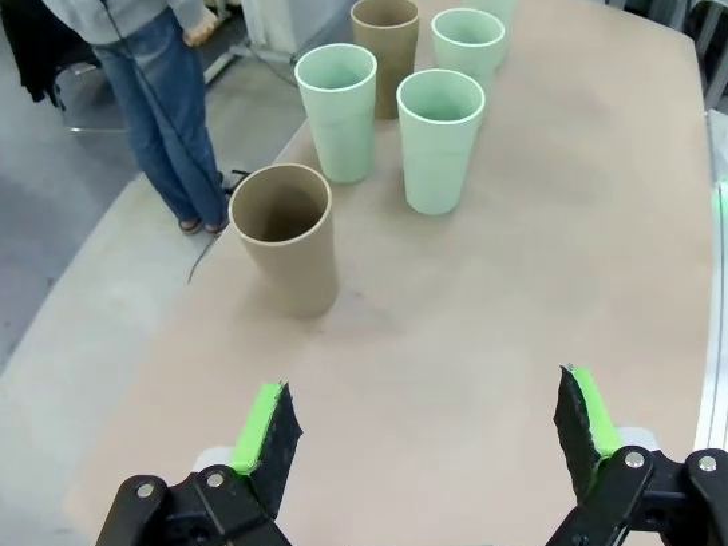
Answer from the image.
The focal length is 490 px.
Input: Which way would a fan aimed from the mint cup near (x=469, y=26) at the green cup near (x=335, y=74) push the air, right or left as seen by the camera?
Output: Left
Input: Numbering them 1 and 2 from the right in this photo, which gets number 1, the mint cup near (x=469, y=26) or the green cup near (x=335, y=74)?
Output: The mint cup
